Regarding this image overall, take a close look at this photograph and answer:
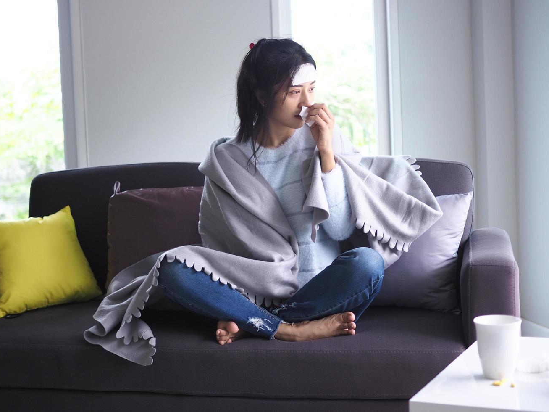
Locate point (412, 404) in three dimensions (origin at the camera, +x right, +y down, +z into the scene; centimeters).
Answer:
(20, 28, 83)

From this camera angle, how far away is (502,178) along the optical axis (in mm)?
2762

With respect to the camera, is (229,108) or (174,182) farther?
(229,108)

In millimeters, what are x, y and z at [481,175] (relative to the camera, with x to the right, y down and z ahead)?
(1016, -150, 2848)

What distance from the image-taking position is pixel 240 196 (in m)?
1.82

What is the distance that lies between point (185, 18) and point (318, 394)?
2.23m

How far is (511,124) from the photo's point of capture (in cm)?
274

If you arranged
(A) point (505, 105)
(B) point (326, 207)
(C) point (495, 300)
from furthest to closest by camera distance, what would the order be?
1. (A) point (505, 105)
2. (B) point (326, 207)
3. (C) point (495, 300)

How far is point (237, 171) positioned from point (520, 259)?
163cm

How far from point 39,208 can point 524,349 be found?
6.17ft

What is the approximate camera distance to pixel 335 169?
178 centimetres

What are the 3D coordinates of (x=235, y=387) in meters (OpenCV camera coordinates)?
(-0.10, 0.47, 1.51)

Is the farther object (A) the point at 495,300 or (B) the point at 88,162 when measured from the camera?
(B) the point at 88,162

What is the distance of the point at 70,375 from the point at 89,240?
716 millimetres

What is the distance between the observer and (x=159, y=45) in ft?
10.1

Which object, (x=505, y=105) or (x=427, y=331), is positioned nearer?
(x=427, y=331)

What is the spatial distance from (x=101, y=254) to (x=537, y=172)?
189cm

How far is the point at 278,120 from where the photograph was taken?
1876 mm

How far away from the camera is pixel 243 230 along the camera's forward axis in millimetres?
1801

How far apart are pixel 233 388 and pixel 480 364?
0.73 metres

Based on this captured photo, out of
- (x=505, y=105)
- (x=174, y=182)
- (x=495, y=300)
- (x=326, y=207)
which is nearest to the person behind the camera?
(x=495, y=300)

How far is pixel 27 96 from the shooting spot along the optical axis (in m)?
3.29

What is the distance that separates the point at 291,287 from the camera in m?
1.76
